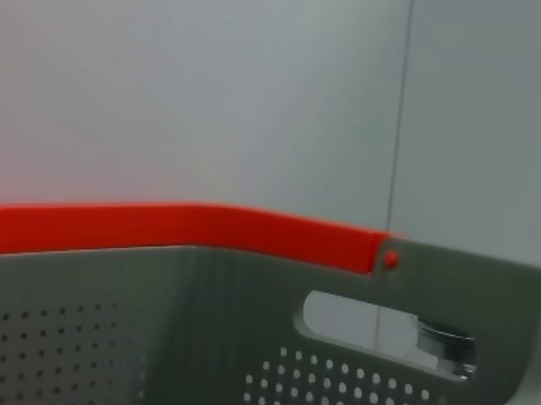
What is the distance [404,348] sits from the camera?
28.30 inches

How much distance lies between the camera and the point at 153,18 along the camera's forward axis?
1.683 feet

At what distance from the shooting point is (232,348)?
52.2cm

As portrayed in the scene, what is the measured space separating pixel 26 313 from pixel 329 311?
26.3cm

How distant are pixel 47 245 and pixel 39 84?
8.2 centimetres

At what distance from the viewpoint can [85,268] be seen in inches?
18.89

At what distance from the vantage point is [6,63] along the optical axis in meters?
0.457

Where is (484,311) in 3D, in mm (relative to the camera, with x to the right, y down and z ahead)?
(101, 51, 424)

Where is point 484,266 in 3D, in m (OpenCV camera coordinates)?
(0.101, 0.030, 0.425)

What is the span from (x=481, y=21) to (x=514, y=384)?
1.361ft

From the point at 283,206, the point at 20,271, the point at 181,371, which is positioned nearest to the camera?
the point at 20,271

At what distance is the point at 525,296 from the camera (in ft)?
1.336

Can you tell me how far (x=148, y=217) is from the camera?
1.655 feet

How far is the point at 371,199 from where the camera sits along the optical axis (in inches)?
26.65

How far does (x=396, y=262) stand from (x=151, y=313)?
0.142m

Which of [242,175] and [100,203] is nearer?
[100,203]

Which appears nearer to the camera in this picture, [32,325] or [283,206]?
[32,325]

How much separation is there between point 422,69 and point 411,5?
0.168 feet

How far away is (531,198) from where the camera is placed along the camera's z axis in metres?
0.865

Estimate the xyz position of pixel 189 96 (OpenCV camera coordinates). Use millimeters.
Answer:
(-48, -63, 540)

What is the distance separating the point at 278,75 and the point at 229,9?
0.060 metres

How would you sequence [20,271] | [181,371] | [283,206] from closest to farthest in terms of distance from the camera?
[20,271]
[181,371]
[283,206]

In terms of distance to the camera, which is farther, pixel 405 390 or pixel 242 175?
pixel 242 175
